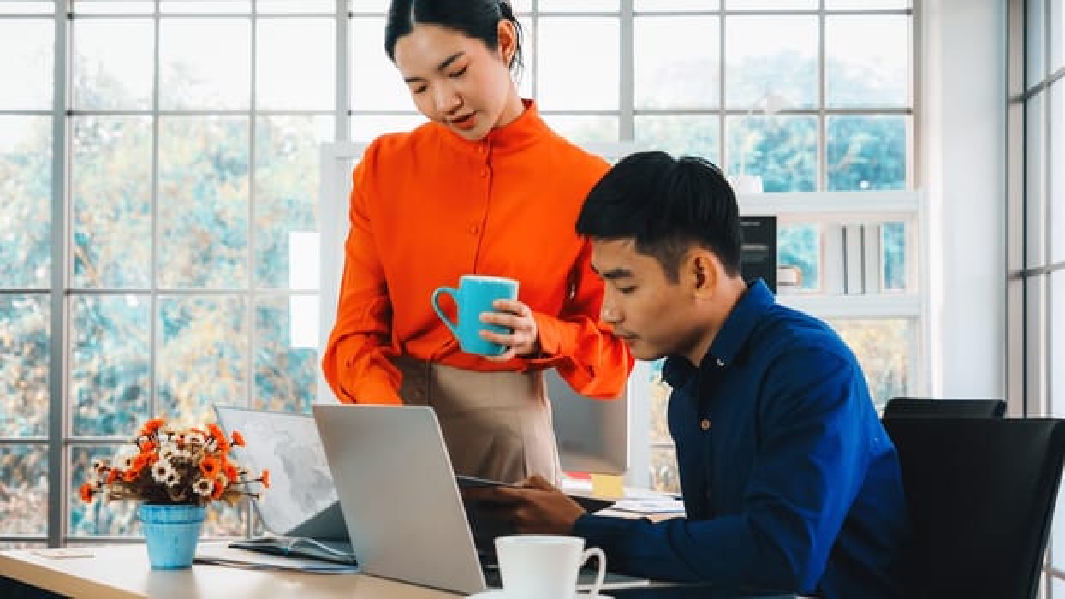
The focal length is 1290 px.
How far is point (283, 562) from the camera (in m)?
1.628
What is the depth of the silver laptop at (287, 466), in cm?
163.4
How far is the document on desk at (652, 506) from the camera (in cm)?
217.0
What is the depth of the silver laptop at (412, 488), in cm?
137.9
